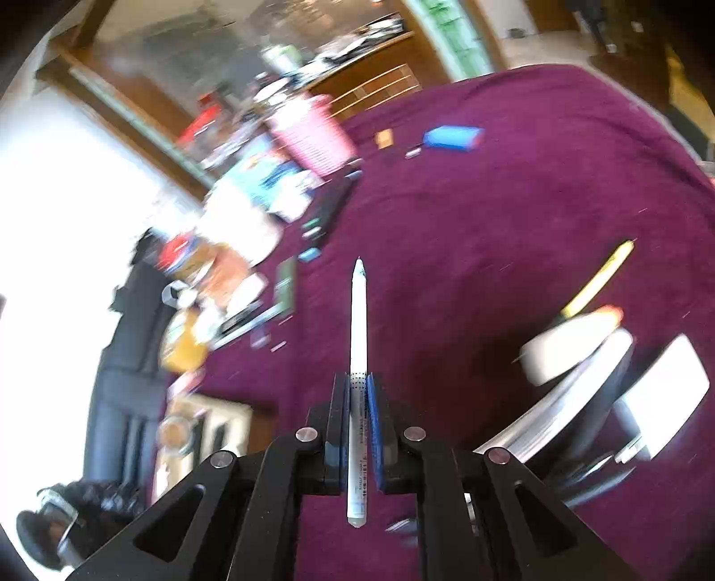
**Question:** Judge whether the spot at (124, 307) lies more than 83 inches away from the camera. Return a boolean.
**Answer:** false

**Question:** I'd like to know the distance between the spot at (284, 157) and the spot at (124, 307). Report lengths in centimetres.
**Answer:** about 117.1 centimetres

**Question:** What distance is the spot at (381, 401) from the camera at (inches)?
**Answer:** about 3.8 inches

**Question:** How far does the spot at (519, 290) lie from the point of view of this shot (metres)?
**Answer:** about 0.181 metres

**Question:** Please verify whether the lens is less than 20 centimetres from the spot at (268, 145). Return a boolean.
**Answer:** false

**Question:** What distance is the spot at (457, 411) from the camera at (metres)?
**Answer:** about 0.170 metres

